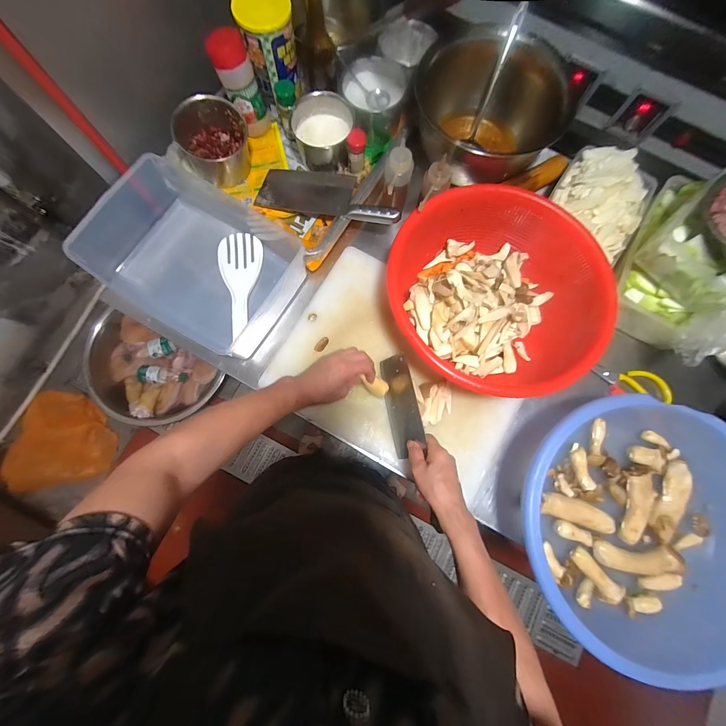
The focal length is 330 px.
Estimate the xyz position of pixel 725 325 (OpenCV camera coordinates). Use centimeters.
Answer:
(52.6, -5.5, 47.3)

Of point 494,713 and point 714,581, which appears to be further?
point 714,581

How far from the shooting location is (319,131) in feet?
2.17

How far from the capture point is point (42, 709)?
0.14 m

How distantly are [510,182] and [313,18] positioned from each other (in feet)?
1.40

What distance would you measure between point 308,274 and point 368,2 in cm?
51.9

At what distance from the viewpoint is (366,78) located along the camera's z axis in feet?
2.07

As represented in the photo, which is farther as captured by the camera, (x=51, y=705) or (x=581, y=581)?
(x=581, y=581)

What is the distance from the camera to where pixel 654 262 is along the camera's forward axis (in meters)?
0.51

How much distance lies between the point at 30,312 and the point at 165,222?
3.286ft

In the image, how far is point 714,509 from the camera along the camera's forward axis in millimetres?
510

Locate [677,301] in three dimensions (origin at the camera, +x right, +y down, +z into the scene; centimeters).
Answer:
(49.6, -9.8, 51.4)

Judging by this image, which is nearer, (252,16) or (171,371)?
(252,16)

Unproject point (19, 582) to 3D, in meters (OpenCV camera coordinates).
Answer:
(-0.196, 0.125, 0.186)

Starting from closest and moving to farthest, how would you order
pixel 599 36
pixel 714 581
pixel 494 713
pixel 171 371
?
1. pixel 494 713
2. pixel 714 581
3. pixel 599 36
4. pixel 171 371

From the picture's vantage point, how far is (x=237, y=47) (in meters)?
0.56

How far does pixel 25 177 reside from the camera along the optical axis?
3.060 feet

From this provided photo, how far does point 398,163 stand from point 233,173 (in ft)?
1.12

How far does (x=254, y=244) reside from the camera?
0.66m

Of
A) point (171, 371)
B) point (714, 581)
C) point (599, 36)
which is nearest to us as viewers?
point (714, 581)

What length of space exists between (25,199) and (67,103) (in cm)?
69.7

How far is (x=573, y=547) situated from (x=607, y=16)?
1.15 meters

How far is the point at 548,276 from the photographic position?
61.0 centimetres
